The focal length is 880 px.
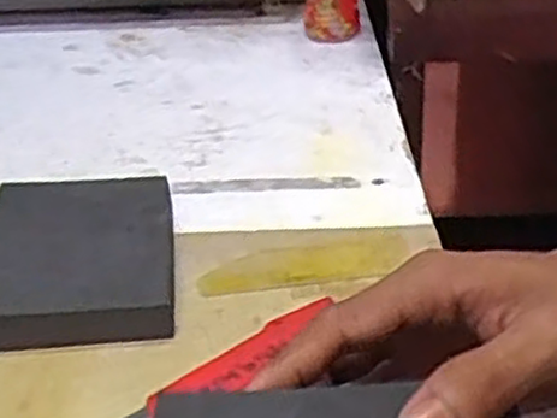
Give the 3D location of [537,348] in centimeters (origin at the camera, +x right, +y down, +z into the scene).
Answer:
(7.9, 4.2, 27.2)

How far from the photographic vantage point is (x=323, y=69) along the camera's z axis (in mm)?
836

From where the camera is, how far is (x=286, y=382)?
0.969 feet

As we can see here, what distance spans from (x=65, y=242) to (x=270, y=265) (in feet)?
0.392

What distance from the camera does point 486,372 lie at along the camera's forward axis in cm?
26.9

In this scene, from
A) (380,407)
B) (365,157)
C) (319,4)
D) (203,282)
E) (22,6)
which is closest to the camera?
(380,407)

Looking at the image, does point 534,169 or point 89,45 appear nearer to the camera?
point 89,45

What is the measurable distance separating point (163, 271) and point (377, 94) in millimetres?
338

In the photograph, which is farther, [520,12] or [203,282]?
[520,12]

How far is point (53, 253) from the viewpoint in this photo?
501mm

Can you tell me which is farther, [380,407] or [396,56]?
[396,56]

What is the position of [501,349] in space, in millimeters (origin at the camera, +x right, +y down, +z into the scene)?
(68, 43, 274)

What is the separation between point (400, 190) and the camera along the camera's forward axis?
0.596 m

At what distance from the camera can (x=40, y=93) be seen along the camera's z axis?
0.828 metres

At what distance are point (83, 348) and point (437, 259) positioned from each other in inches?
8.57

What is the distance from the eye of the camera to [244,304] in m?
0.485

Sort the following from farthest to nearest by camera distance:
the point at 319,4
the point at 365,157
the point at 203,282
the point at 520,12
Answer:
the point at 319,4, the point at 520,12, the point at 365,157, the point at 203,282

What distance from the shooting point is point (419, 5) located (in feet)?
2.501

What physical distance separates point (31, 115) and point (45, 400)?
40.7 cm

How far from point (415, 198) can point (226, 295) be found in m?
0.159

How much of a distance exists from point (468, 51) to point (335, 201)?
27.6 cm

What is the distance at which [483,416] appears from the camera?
265 mm

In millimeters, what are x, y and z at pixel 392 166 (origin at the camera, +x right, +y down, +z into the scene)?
(82, -30, 636)
